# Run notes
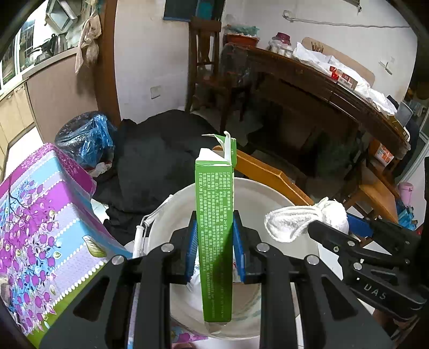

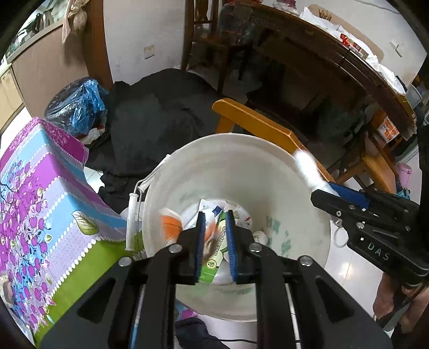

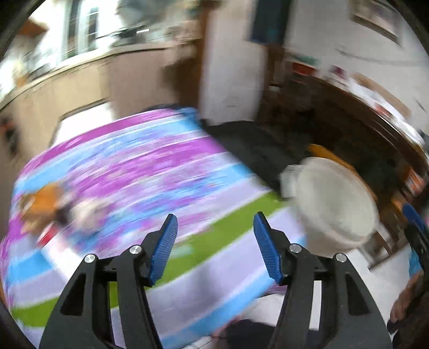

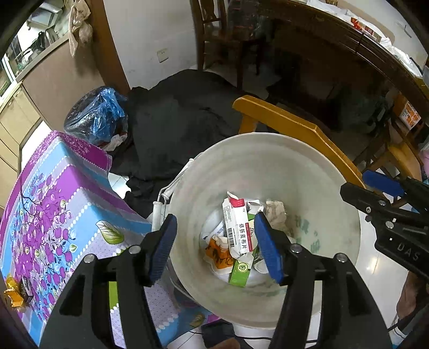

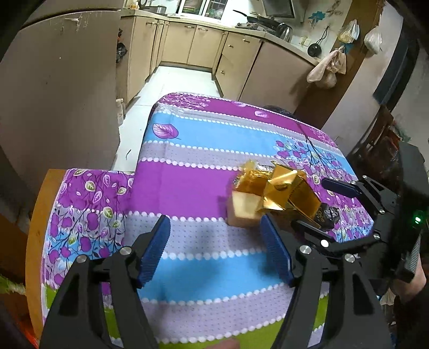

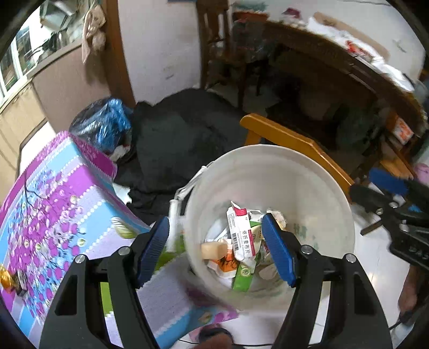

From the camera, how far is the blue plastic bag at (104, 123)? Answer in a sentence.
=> The blue plastic bag at (104, 123) appears at a camera distance of 667 mm.
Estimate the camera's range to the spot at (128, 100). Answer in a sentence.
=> Judging by eye, the spot at (128, 100) is 878 mm from the camera.
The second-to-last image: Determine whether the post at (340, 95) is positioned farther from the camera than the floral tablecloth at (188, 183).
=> yep
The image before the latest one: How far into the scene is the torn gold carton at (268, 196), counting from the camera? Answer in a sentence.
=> From where the picture was taken, the torn gold carton at (268, 196) is about 158 mm away.
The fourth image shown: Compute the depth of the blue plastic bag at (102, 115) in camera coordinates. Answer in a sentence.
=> The camera sees the blue plastic bag at (102, 115) at a depth of 632 mm.
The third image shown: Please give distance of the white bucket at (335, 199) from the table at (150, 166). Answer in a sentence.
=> The real-world distance between the white bucket at (335, 199) and the table at (150, 166) is approximately 519 mm.
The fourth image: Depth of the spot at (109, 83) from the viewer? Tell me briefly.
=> The spot at (109, 83) sits 814 mm from the camera.
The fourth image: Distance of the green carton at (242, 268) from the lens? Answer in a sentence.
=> The depth at the green carton at (242, 268) is 300 mm.
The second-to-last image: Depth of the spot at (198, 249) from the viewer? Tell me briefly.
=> The spot at (198, 249) sits 158 mm from the camera.
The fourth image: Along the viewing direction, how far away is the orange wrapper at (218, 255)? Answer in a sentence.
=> In camera coordinates, the orange wrapper at (218, 255) has a depth of 294 mm.
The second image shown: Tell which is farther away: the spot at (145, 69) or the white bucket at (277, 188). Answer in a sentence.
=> For the spot at (145, 69) versus the white bucket at (277, 188), the deeper object is the spot at (145, 69).
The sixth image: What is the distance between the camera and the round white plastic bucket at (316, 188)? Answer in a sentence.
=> Relative to the camera, the round white plastic bucket at (316, 188) sits at a depth of 253 mm.
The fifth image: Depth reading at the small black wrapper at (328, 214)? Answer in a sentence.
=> The distance from the camera to the small black wrapper at (328, 214) is 215 mm.
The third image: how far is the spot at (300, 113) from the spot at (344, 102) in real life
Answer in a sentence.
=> The straight-line distance between the spot at (344, 102) and the spot at (300, 113) is 728 mm.
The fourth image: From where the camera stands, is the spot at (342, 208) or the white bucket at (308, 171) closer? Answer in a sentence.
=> Of the white bucket at (308, 171) and the spot at (342, 208), the one nearer the lens is the spot at (342, 208).
